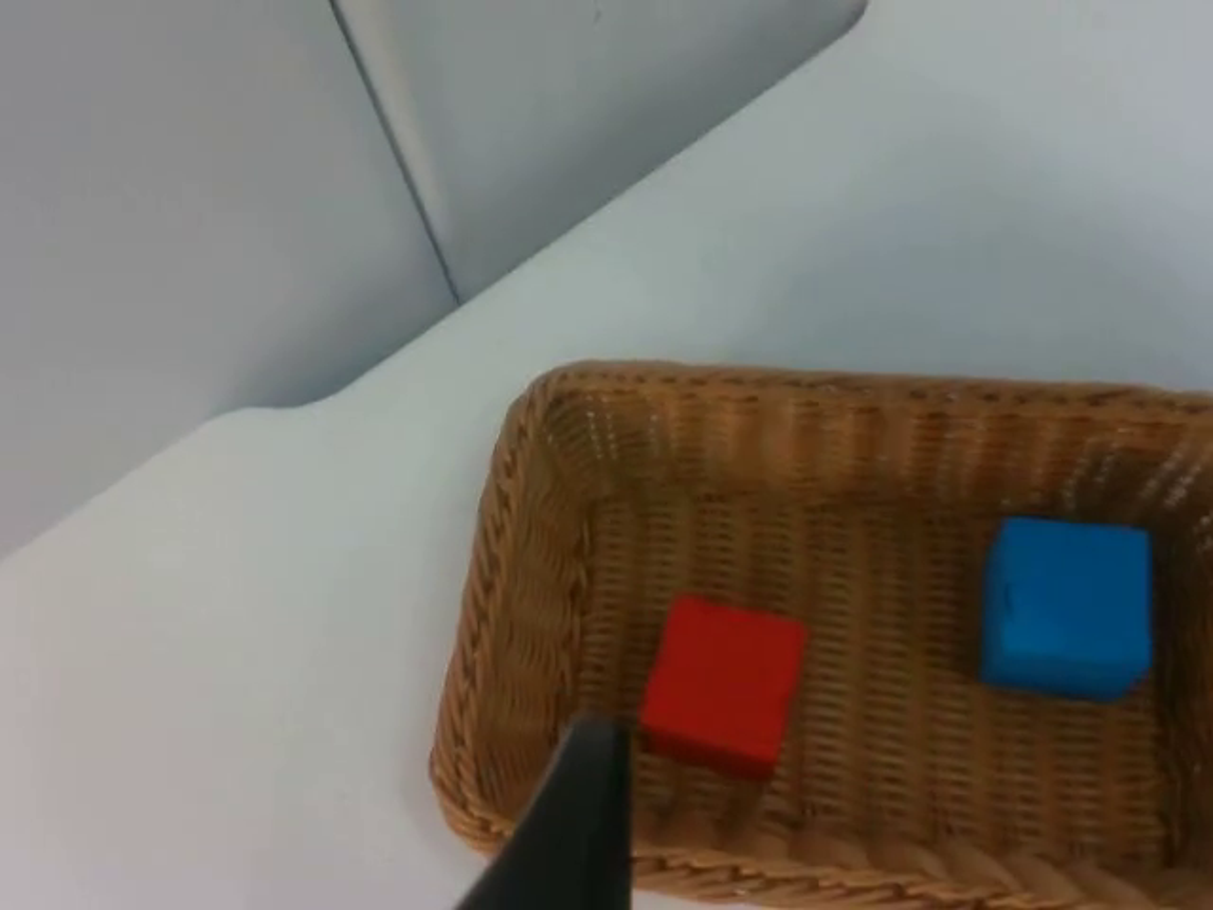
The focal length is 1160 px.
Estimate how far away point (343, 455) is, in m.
0.54
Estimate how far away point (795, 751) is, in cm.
44.7
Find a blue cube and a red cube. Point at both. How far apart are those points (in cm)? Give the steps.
Blue cube: at (1068, 603), depth: about 40.5 cm
Red cube: at (723, 681), depth: about 40.8 cm
Gap in the image plane: about 12.2 cm
Depth gap = 40.8 - 40.5 = 0.3 cm
Straight-line distance = sqrt(gap in the image plane^2 + depth gap^2) = sqrt(12.2^2 + 0.3^2) = 12.2 cm
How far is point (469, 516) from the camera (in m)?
0.52
